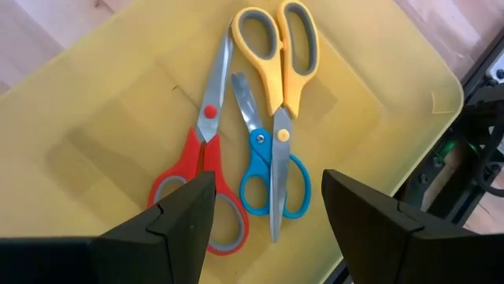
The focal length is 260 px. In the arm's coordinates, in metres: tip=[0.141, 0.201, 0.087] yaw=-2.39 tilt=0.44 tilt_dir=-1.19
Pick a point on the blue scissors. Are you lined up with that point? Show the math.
Blue scissors: pixel (264, 170)
Where the gripper would land: (242, 168)
Gap right in the picture ~ 0.016 m
Gap up in the picture ~ 0.000 m
Picture right, in the arm's axes = (cos(yaw), sin(yaw)) = (cos(-2.39), sin(-2.39)) = (-0.731, -0.683)
Picture up, in the arm's axes = (-sin(yaw), cos(yaw)) = (0.683, -0.731)
Move = gap right * picture right + gap up * picture up = 0.016 * (-0.731, -0.683) + 0.000 * (0.683, -0.731) = (-0.012, -0.011) m
Target = tip + move = (0.141, 0.201) + (-0.012, -0.011) = (0.129, 0.190) m
Distance to move = sqrt((-0.012)**2 + (-0.011)**2) = 0.016 m
Lined up (within 0.02 m)? 0.016 < 0.02, so yes
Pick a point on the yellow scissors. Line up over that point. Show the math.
Yellow scissors: pixel (279, 55)
Where the gripper would land: (242, 168)
Gap right in the picture ~ 0.031 m
Gap up in the picture ~ 0.095 m
Picture right, in the arm's axes = (cos(yaw), sin(yaw)) = (cos(-2.39), sin(-2.39)) = (-0.731, -0.683)
Picture up, in the arm's axes = (-sin(yaw), cos(yaw)) = (0.683, -0.731)
Move = gap right * picture right + gap up * picture up = 0.031 * (-0.731, -0.683) + 0.095 * (0.683, -0.731) = (0.042, -0.091) m
Target = tip + move = (0.141, 0.201) + (0.042, -0.091) = (0.183, 0.110) m
Distance to move = sqrt(0.042**2 + (-0.091)**2) = 0.100 m
Lined up before moving (within 0.02 m)? 0.100 >= 0.02, so no
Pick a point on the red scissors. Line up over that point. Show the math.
Red scissors: pixel (213, 162)
Where the gripper would land: (242, 168)
Gap right in the picture ~ -0.024 m
Gap up in the picture ~ 0.006 m
Picture right, in the arm's axes = (cos(yaw), sin(yaw)) = (cos(-2.39), sin(-2.39)) = (-0.731, -0.683)
Picture up, in the arm's axes = (-sin(yaw), cos(yaw)) = (0.683, -0.731)
Move = gap right * picture right + gap up * picture up = -0.024 * (-0.731, -0.683) + 0.006 * (0.683, -0.731) = (0.022, 0.012) m
Target = tip + move = (0.141, 0.201) + (0.022, 0.012) = (0.163, 0.213) m
Distance to move = sqrt(0.022**2 + 0.012**2) = 0.025 m
Lined up before moving (within 0.02 m)? 0.025 >= 0.02, so no
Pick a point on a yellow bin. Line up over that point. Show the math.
Yellow bin: pixel (102, 95)
Where the gripper would land: (242, 168)
Gap right in the picture ~ -0.105 m
Gap up in the picture ~ 0.054 m
Picture right, in the arm's axes = (cos(yaw), sin(yaw)) = (cos(-2.39), sin(-2.39)) = (-0.731, -0.683)
Picture up, in the arm's axes = (-sin(yaw), cos(yaw)) = (0.683, -0.731)
Move = gap right * picture right + gap up * picture up = -0.105 * (-0.731, -0.683) + 0.054 * (0.683, -0.731) = (0.114, 0.032) m
Target = tip + move = (0.141, 0.201) + (0.114, 0.032) = (0.255, 0.233) m
Distance to move = sqrt(0.114**2 + 0.032**2) = 0.118 m
Lined up before moving (within 0.02 m)? 0.118 >= 0.02, so no
